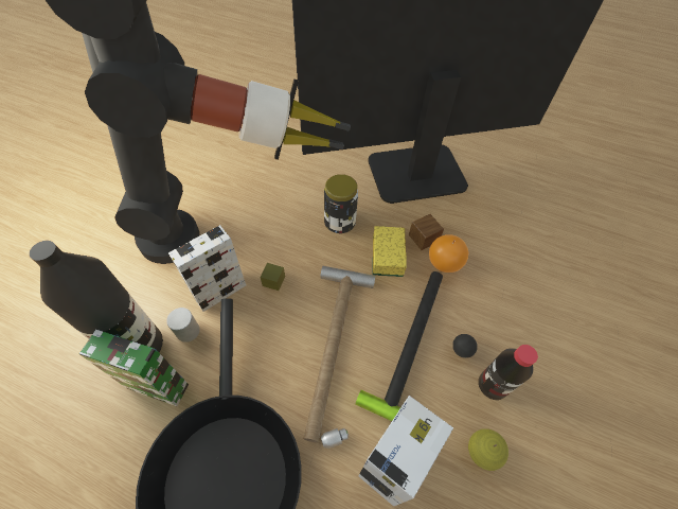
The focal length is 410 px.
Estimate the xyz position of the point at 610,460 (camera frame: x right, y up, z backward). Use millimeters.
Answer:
(445, -337, -673)

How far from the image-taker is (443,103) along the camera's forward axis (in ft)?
2.72

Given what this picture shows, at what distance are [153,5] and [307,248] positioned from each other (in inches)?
47.61

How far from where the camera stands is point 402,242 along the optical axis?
0.86m

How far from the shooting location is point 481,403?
0.72 m

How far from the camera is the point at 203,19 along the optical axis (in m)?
1.43

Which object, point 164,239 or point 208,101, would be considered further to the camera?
point 164,239

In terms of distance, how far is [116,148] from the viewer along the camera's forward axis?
0.65 meters

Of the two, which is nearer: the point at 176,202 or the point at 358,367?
the point at 358,367

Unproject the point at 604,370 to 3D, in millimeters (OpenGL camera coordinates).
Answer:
(489, -214, -758)

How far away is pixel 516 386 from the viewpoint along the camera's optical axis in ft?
2.15

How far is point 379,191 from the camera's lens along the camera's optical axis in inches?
38.73

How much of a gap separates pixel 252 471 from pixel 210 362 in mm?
203

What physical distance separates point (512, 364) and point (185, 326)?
546 millimetres

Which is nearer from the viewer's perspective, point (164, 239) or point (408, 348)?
point (408, 348)

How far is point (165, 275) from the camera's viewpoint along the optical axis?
85.1 centimetres

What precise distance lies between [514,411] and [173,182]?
0.76 metres
